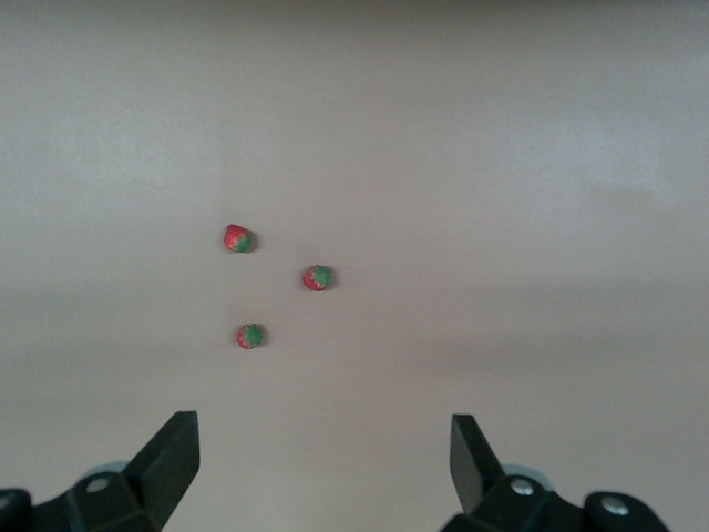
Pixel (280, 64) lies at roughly 510 mm from the camera.
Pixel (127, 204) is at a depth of 531 mm.
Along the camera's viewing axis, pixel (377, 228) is 544 mm out.
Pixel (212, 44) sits 505 mm from the camera.
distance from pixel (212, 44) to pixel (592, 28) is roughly 457 mm
